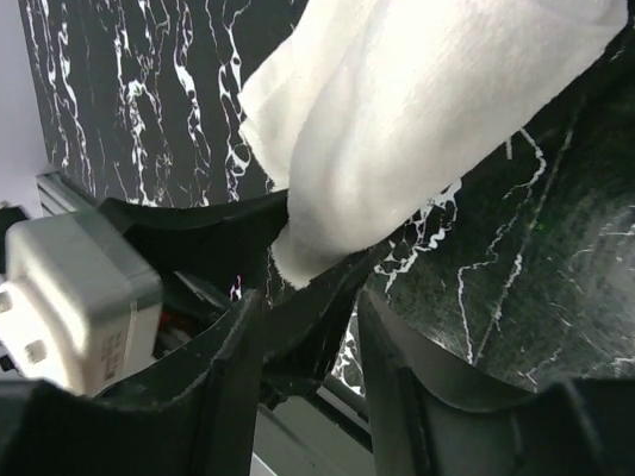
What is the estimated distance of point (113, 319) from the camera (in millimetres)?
113

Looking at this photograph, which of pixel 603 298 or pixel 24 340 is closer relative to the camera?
pixel 24 340

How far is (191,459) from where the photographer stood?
0.213 feet

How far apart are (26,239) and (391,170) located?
118 millimetres

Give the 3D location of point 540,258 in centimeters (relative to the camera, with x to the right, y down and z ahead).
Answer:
(10.3, 1.0, 21.4)

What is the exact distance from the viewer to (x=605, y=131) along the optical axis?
18.1cm

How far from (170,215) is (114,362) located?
96 millimetres

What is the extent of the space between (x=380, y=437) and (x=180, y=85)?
1.063ft

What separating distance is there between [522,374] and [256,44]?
0.245 meters

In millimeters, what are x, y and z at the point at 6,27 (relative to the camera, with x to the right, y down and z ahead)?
(-368, -249, 546)

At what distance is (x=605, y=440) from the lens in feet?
0.104

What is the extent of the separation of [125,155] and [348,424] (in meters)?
0.325

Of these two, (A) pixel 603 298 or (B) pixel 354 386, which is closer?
(A) pixel 603 298

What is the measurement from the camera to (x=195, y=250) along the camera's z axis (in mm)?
211

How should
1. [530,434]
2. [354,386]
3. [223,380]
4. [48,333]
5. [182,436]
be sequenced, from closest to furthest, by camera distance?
[530,434]
[182,436]
[223,380]
[48,333]
[354,386]

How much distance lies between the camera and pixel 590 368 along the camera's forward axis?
213 mm

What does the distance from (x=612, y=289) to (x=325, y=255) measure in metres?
0.126

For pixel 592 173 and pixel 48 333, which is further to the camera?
pixel 592 173

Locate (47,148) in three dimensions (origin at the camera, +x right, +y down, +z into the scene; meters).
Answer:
(-0.349, -0.116, 0.596)

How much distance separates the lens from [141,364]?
5.17 inches

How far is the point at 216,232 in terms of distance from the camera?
0.216 meters

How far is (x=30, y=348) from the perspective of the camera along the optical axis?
11.9 cm

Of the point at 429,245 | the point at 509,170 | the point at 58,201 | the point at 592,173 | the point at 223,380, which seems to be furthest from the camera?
the point at 58,201
